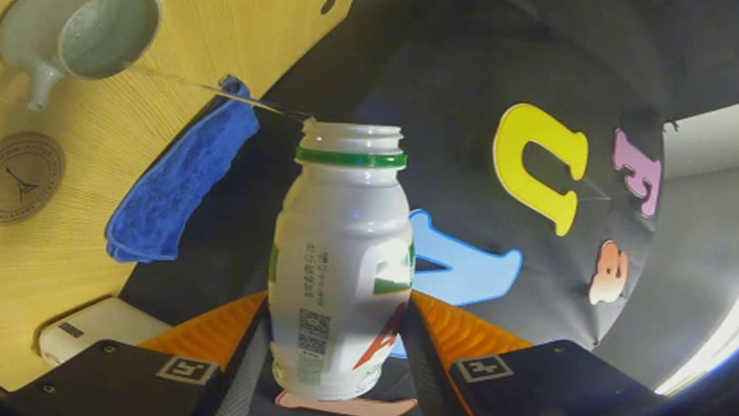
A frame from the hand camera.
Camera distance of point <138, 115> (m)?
0.220 m

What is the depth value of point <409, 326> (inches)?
4.9 in

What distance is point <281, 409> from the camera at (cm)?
40.5 cm

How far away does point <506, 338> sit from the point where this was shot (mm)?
101 mm

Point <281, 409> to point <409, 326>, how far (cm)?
43.4 cm

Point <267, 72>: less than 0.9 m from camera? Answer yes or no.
yes

